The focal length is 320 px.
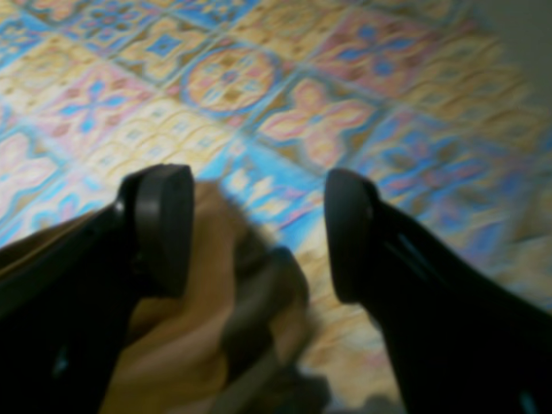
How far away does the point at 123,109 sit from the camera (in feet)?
0.835

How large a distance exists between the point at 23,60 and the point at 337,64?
0.308m

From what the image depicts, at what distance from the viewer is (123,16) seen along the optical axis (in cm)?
31.8

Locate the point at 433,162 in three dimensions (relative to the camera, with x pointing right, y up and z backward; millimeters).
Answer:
(101, 29, -211)

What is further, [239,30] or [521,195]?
[239,30]

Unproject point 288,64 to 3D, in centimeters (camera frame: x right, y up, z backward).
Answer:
(1.0, 11.9, -26.5)

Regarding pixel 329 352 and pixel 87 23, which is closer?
pixel 329 352

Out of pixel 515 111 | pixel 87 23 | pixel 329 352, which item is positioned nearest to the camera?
pixel 329 352

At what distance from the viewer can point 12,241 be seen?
205 mm

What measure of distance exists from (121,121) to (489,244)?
27.0 centimetres

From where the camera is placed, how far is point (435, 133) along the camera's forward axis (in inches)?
8.74

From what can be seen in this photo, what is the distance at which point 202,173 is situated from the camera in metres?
0.219

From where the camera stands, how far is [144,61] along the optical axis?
11.07 inches

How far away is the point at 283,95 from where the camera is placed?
0.249 metres

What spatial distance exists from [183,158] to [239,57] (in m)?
0.113

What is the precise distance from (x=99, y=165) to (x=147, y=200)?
18.5cm

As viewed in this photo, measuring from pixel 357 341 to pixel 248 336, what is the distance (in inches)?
2.20

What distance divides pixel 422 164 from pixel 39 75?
344 millimetres

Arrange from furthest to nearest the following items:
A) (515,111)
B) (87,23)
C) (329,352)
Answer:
1. (87,23)
2. (515,111)
3. (329,352)

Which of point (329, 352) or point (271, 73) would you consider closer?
point (329, 352)

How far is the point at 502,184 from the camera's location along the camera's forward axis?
0.201 metres

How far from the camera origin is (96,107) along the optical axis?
10.17 inches

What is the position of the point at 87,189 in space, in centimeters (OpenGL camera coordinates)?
(-13.8, 1.3, -22.0)
